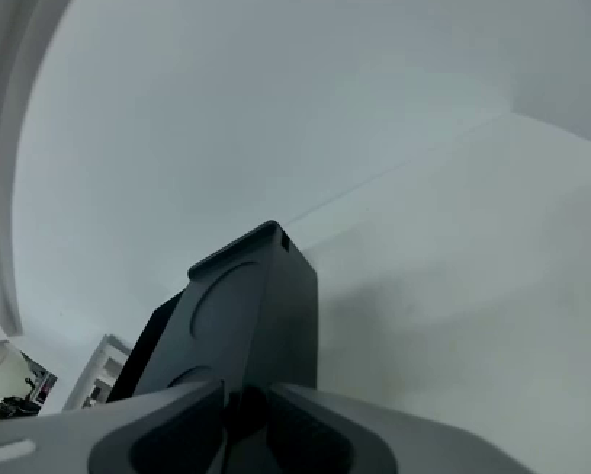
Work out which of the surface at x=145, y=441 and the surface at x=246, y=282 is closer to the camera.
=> It's the surface at x=145, y=441.
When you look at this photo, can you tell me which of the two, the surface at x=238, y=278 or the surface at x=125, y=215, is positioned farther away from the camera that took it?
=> Farther: the surface at x=125, y=215
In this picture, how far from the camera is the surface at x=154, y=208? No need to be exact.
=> It's about 36 cm away.
